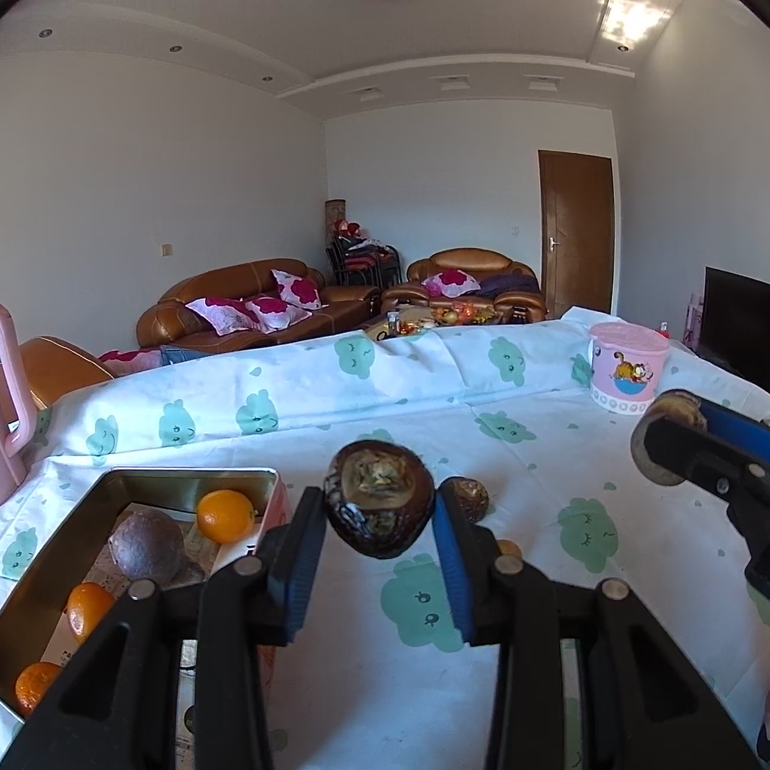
What would you say the width of the dark brown taro-like root at 377,487 is?
Answer:
About 1.4 inches.
ok so the dark brown taro-like root at 377,487 and the small orange at 225,512, which one is further away from the camera in this shot
Answer:
The small orange is farther.
Using depth, how far is the dark brown taro-like root at 377,487 from the small orange at 225,512?
Answer:
My estimate is 5.6 inches.
